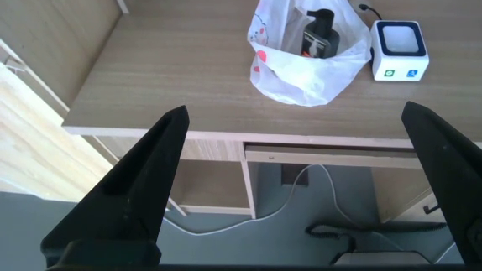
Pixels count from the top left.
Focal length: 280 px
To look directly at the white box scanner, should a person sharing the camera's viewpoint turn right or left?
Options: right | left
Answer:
right
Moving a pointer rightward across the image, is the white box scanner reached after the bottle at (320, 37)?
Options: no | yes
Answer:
yes
